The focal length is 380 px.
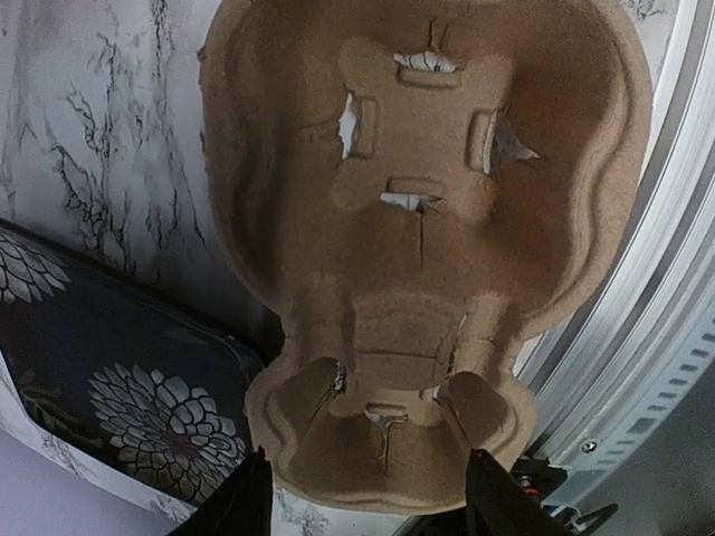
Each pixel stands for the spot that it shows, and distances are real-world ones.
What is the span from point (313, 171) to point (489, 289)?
0.204ft

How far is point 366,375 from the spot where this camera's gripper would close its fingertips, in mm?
29

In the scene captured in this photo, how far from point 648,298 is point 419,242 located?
0.379 ft

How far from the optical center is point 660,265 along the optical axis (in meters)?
0.128

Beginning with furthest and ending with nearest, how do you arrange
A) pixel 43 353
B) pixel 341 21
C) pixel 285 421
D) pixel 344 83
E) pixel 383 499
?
pixel 43 353
pixel 383 499
pixel 285 421
pixel 344 83
pixel 341 21

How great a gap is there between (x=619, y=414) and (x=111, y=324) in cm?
28.1

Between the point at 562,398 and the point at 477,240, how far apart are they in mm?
111

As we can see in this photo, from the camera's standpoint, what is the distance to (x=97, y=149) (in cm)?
12.5

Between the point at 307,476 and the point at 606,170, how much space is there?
0.162m

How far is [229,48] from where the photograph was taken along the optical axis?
0.222 ft

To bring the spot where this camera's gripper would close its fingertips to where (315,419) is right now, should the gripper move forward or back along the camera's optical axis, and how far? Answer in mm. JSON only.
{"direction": "forward", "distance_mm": 65}

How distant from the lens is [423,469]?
164 mm

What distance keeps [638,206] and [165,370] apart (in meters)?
0.227

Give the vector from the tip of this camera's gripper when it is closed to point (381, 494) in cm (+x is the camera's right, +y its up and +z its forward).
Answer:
(0.7, -4.7, 6.0)

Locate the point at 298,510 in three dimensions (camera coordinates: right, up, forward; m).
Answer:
(-0.052, -0.186, 0.257)

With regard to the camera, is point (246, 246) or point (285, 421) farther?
point (285, 421)

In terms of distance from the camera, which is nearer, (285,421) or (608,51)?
(608,51)

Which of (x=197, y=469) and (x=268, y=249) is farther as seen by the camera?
(x=197, y=469)

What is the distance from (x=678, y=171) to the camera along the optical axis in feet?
0.354

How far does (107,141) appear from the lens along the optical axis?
123 millimetres

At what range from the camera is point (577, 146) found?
76 mm

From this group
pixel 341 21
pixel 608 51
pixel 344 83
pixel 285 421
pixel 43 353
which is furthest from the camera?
pixel 43 353

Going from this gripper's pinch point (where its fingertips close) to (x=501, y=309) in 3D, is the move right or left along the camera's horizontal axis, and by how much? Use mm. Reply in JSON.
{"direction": "right", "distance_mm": 39}

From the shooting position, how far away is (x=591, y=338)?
150mm

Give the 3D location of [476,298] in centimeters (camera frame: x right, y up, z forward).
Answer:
(3.2, -0.6, 10.3)

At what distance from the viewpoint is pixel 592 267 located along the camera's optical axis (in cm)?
8.4

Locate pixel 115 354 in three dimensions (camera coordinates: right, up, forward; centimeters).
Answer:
(-13.5, -4.3, 17.1)
